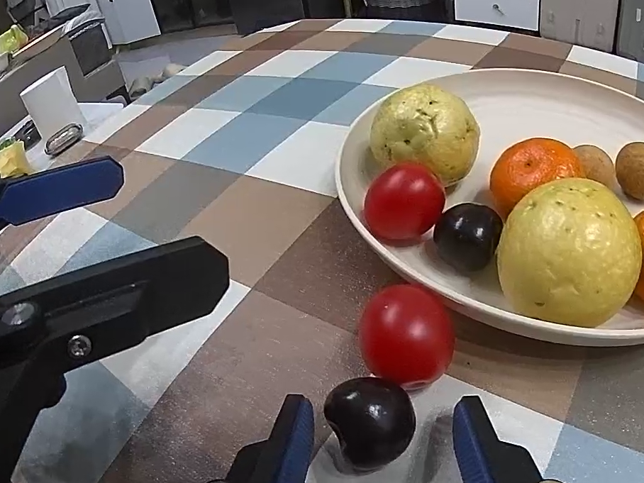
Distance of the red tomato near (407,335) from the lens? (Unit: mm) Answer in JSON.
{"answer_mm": 122}

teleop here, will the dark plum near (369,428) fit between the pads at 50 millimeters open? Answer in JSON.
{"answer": true}

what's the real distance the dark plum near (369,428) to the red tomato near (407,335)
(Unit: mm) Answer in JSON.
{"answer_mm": 28}

